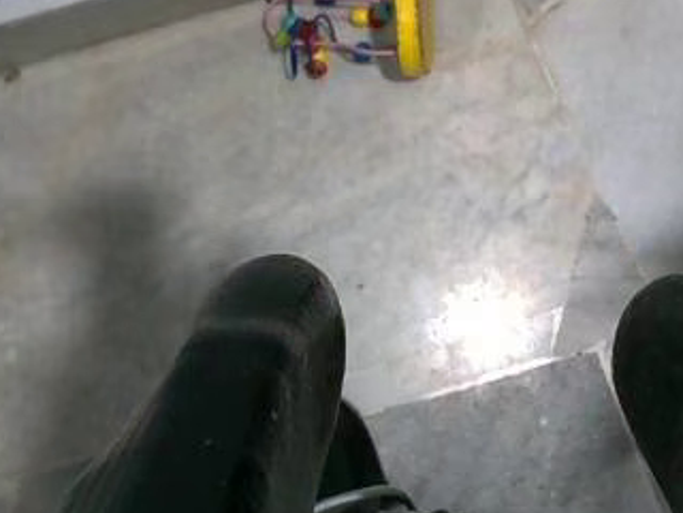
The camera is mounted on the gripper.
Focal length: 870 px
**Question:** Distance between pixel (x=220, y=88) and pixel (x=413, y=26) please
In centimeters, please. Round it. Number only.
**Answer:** 16

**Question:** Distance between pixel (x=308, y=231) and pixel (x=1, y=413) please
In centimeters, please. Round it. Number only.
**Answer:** 26

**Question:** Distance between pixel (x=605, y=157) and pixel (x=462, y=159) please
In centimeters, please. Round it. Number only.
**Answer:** 11

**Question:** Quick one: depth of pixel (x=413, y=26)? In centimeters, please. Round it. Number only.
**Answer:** 57

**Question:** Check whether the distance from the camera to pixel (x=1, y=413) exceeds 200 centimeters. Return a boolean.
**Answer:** false

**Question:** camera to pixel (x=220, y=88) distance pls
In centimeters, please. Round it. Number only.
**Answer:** 65

